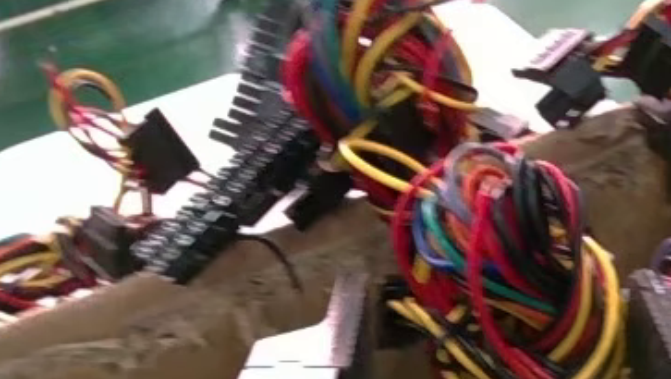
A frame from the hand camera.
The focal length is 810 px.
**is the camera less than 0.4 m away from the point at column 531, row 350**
yes

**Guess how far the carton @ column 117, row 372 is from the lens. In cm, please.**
21.6 cm, roughly.

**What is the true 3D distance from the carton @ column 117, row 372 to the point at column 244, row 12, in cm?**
Estimated: 255.0 cm.

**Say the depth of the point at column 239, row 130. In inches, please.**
Its depth is about 10.0 in.

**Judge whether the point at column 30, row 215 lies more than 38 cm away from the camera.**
yes

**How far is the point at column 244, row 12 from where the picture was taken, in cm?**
268.5 cm, roughly.

